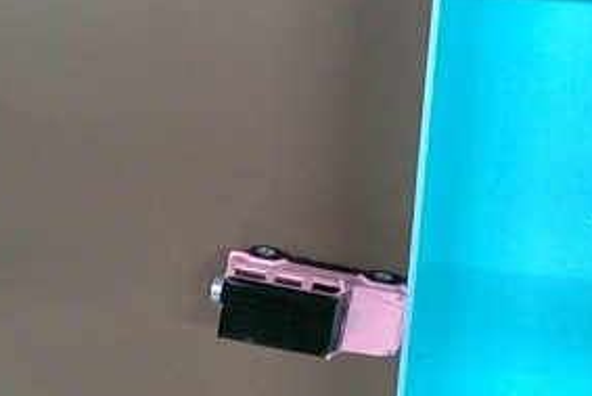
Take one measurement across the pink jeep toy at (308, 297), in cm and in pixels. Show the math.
Physical size: about 5.7 cm
Endpoints: (298, 350), (315, 261)
Size in the image = sqrt((315 - 298)^2 + (350 - 261)^2) = 91 px
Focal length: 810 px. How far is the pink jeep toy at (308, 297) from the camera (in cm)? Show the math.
Depth = focal length * physical size / size in the image = 810 * 5.7 / 91 = 50.7 cm
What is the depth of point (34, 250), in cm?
55.5
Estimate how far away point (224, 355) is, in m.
0.567
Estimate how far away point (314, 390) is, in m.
0.570
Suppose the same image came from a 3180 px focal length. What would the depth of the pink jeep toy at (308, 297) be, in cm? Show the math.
Depth = focal length * physical size / size in the image = 3180 * 5.7 / 91 = 199.2 cm
